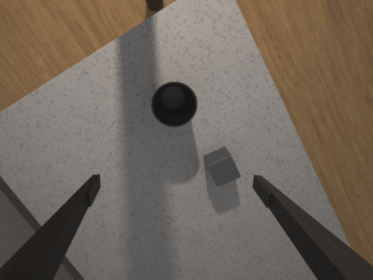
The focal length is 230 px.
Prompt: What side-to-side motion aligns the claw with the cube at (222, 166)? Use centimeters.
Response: The lateral shift required before the jaws line up with the cube at (222, 166) is 10.4 cm to the right.

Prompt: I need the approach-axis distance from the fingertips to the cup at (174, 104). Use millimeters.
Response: The along-axis distance from the fingertips to the cup at (174, 104) works out to 312 mm.

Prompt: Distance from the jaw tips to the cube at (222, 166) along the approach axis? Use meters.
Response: Along the tool axis, the cube at (222, 166) sits beyond the tool tip by 0.263 m.

